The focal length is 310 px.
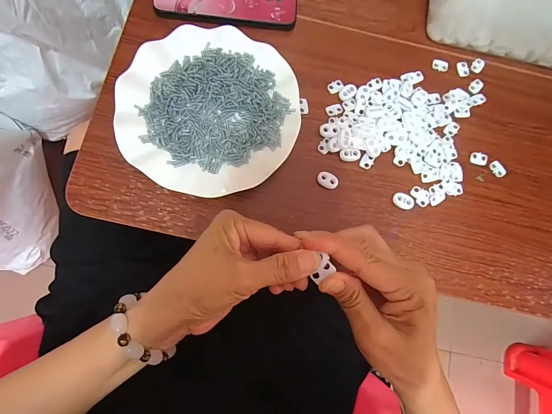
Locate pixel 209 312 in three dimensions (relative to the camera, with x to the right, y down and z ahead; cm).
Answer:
(-4.4, 6.9, 19.9)

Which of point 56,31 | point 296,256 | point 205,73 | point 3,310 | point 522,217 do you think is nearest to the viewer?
point 296,256

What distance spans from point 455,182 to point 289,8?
277 mm

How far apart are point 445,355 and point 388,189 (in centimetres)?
72.5

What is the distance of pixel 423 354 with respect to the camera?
0.724 ft

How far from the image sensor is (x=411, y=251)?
34.0 centimetres

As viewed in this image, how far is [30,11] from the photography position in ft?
1.512

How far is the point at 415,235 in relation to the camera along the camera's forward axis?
34.3cm

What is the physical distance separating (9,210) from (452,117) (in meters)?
0.797

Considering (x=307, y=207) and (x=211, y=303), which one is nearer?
(x=211, y=303)

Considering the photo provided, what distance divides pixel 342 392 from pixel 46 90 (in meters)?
0.752

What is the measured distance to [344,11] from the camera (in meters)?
0.387

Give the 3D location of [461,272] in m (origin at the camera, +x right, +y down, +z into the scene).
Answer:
(0.196, 0.070, 0.343)

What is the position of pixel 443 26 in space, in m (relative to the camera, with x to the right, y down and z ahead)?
(0.202, -0.218, 0.389)

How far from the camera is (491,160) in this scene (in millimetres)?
371

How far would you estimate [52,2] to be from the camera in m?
0.479

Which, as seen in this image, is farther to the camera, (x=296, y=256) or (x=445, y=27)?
(x=445, y=27)

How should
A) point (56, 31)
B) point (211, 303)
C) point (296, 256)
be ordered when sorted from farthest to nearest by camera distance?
point (56, 31) → point (296, 256) → point (211, 303)

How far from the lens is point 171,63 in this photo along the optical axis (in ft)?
1.093

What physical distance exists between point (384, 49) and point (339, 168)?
6.55 inches

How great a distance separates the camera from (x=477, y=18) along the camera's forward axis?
386mm

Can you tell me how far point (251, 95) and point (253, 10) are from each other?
0.112 meters

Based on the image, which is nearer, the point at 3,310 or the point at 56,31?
the point at 56,31
